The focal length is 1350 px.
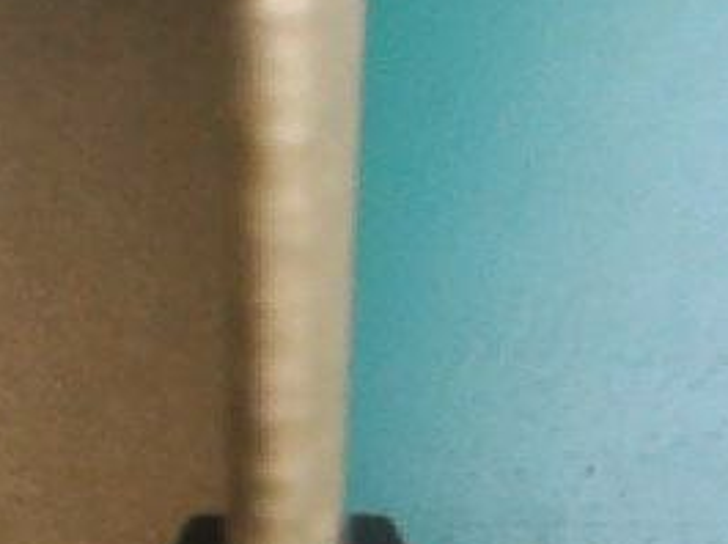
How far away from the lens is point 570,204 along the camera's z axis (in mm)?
406

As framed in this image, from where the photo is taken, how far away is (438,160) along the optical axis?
418mm

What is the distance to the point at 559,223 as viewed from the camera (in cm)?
40.3

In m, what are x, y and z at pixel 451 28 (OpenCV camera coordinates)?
(0.028, -0.078, 0.439)

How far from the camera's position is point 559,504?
366mm

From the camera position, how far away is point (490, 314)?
0.393m

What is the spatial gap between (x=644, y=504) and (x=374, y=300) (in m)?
0.094

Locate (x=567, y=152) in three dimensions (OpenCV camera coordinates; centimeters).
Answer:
(6.1, -3.6, 41.4)

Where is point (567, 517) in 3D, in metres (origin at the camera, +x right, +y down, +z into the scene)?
(0.053, 0.065, 0.365)

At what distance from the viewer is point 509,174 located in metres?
0.412

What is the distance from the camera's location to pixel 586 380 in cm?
38.1

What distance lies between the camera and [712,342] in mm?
381

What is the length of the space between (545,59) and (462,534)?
6.07 inches

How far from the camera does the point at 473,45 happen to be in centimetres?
43.5
